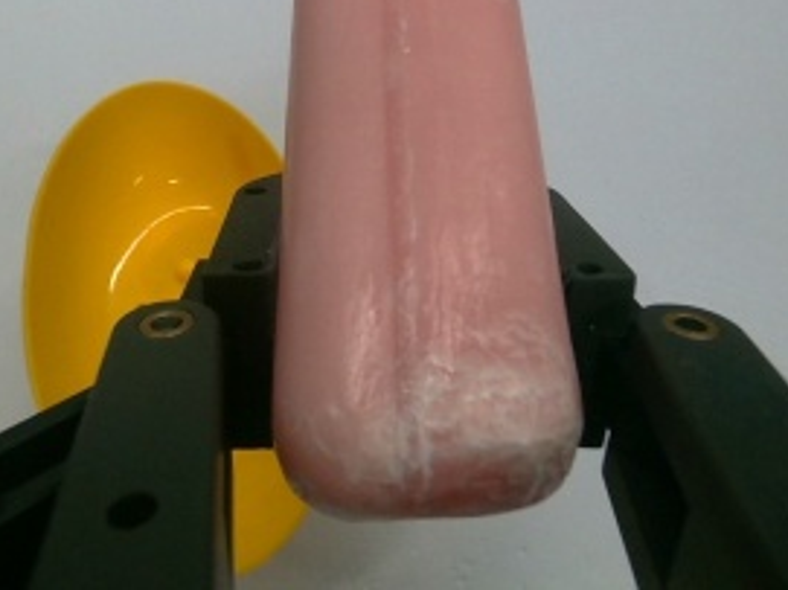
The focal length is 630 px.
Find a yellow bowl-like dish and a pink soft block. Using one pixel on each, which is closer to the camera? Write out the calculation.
Yellow bowl-like dish: at (161, 152), depth ≈ 18.1 cm
Pink soft block: at (431, 414), depth ≈ 6.8 cm
Depths: 6.8 < 18.1
Closer: pink soft block
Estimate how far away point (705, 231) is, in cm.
22.7
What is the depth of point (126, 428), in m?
0.060
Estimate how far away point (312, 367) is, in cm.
7.3
